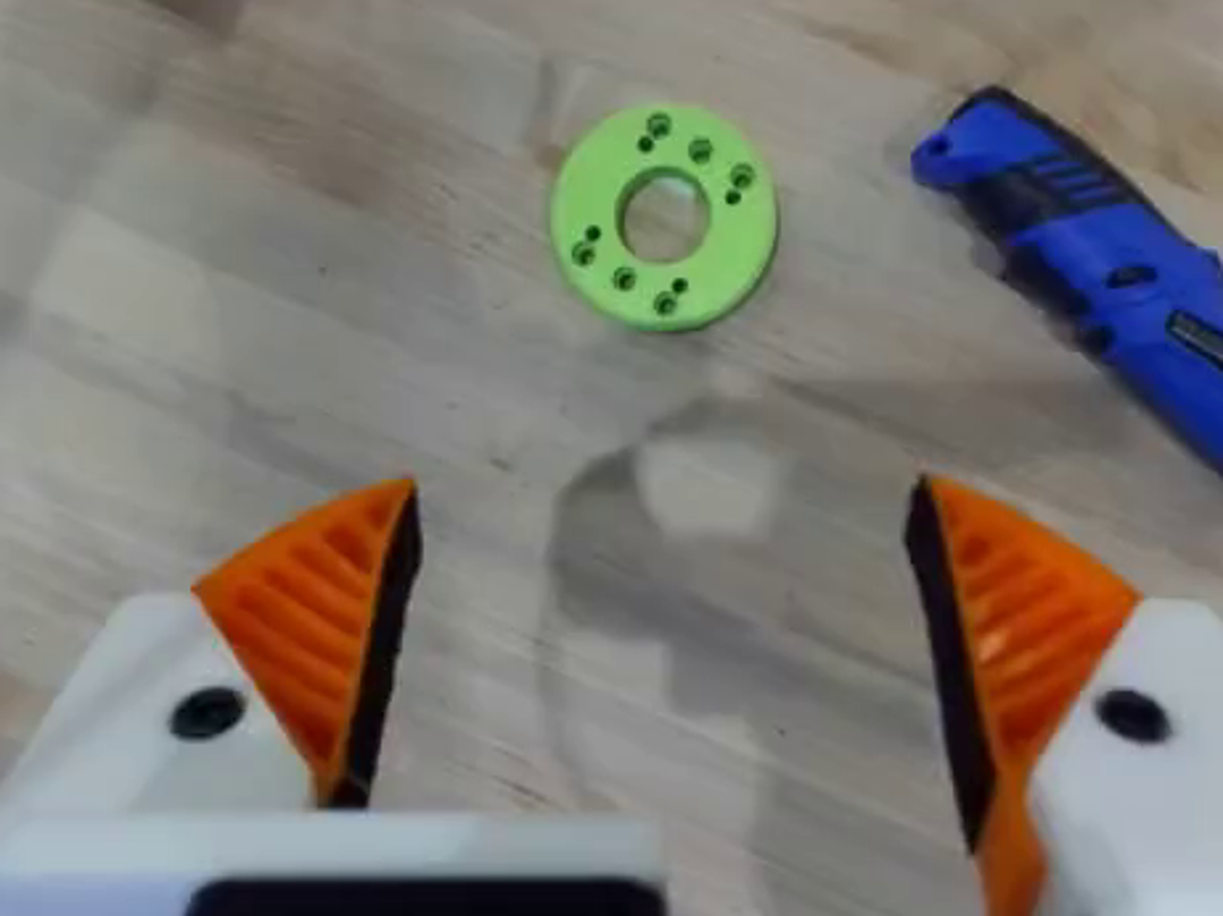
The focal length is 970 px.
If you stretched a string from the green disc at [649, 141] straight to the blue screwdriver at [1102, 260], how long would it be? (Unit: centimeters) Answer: 17.4 centimeters.
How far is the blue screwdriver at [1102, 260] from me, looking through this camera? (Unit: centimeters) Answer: 34.6 centimeters.
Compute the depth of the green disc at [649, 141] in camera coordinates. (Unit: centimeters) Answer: 38.1 centimeters.
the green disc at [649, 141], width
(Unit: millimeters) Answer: 88 millimeters.
